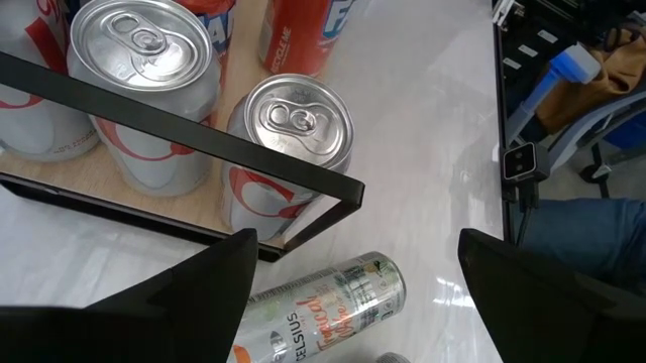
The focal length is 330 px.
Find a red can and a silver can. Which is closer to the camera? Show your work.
Red can: at (304, 24), depth ≈ 25.4 cm
Silver can: at (139, 49), depth ≈ 13.9 cm
Depths: 13.9 < 25.4
Closer: silver can
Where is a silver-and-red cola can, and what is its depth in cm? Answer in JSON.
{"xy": [290, 116], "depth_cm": 15.5}
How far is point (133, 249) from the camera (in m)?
0.257
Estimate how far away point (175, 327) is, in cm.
6.0
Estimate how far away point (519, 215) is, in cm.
40.9
